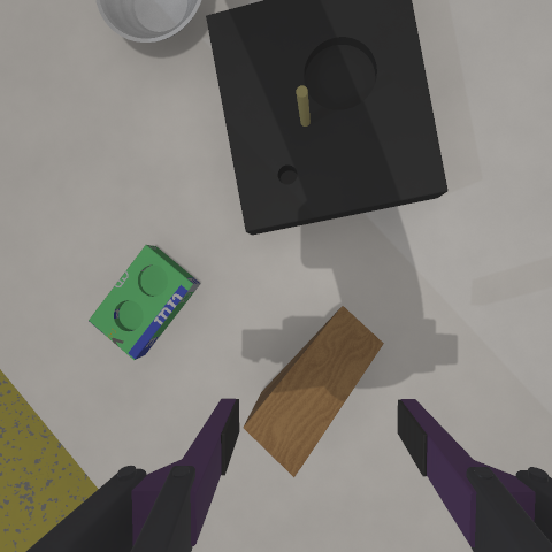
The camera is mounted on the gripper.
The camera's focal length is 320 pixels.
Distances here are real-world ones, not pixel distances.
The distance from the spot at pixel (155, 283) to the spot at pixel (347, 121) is 176 mm.
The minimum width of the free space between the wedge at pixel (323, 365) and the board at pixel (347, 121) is 63 mm.
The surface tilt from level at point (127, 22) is 43°.
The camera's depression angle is 81°.
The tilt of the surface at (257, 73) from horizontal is 0°.
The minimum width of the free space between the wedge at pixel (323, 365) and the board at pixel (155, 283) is 87 mm.
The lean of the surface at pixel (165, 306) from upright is 89°.
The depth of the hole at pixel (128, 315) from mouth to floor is 6 mm.
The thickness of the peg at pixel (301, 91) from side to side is 7 mm.
